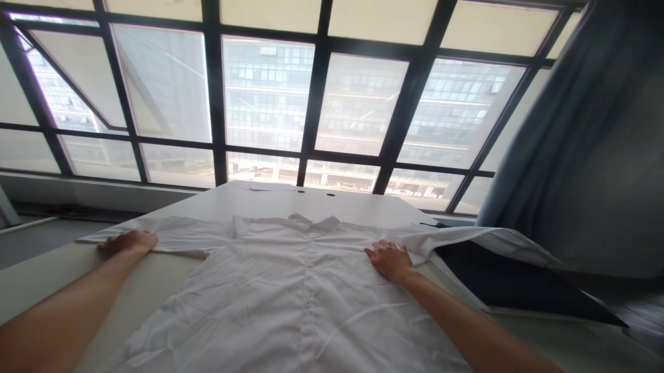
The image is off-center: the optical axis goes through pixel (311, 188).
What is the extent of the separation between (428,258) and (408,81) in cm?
178.0

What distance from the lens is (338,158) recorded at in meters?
1.53

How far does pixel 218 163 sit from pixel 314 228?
154.3 centimetres

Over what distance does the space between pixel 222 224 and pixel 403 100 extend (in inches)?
70.80

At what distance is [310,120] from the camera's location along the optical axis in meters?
1.45

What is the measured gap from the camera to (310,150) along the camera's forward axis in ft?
4.99

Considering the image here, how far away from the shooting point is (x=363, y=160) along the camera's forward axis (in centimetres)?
155.6

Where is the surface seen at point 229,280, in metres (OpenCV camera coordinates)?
(-0.172, 0.255, 0.347)

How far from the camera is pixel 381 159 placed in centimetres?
155.6

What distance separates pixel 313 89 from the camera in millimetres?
1386

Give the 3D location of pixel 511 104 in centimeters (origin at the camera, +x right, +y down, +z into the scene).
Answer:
(180.0, -100.8, 150.0)

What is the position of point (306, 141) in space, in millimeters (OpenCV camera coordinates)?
(-51, -571, 1509)

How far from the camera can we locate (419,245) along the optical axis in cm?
51.9

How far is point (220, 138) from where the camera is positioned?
1514 millimetres

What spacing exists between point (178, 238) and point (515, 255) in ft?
3.05

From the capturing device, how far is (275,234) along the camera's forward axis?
0.53 metres

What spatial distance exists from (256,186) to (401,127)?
4.632ft

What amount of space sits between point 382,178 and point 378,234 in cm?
124.8
